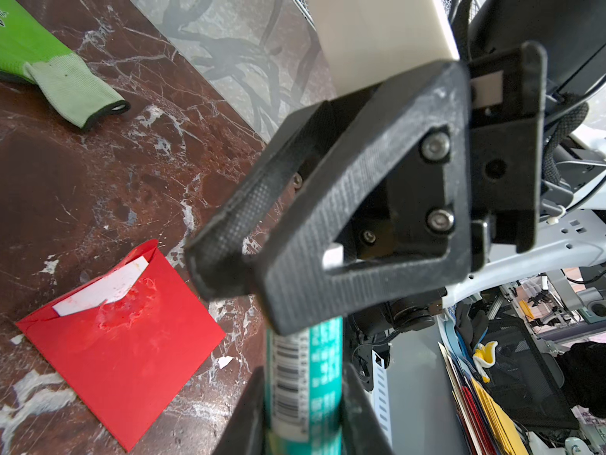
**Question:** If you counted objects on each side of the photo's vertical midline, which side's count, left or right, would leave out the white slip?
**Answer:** right

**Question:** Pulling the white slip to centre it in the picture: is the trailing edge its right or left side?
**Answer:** left

